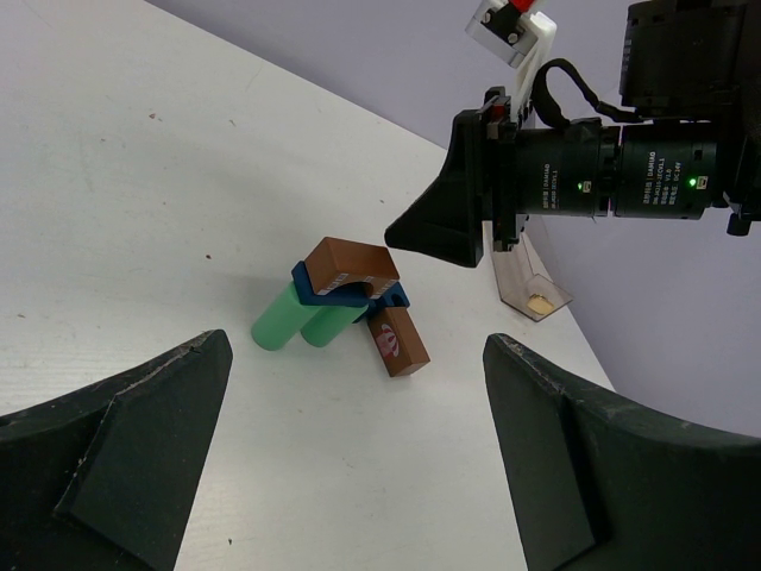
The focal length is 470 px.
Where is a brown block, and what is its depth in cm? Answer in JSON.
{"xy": [397, 339], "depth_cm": 42.9}
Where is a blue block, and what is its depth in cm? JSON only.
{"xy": [350, 296], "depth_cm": 34.3}
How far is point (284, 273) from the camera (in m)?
0.43
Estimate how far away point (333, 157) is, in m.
0.60
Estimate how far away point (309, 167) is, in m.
0.55
